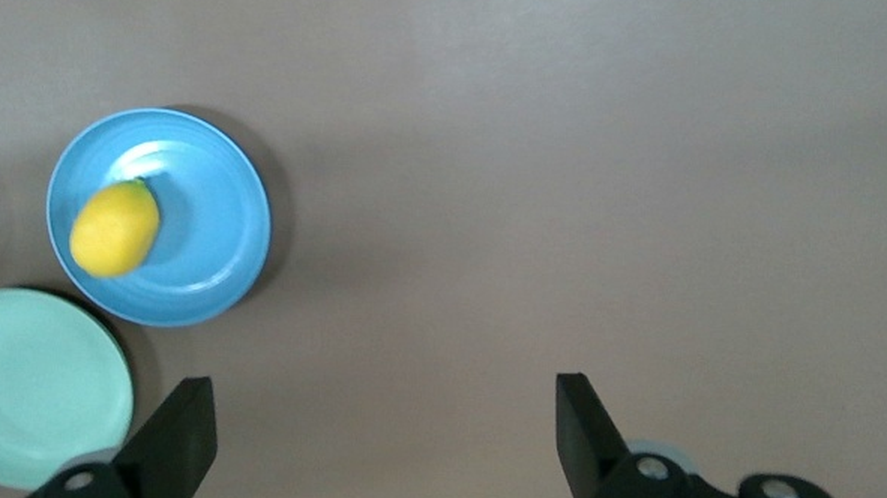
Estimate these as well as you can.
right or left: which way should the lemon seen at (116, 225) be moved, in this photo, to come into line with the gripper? right
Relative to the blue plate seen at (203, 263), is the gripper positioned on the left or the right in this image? right
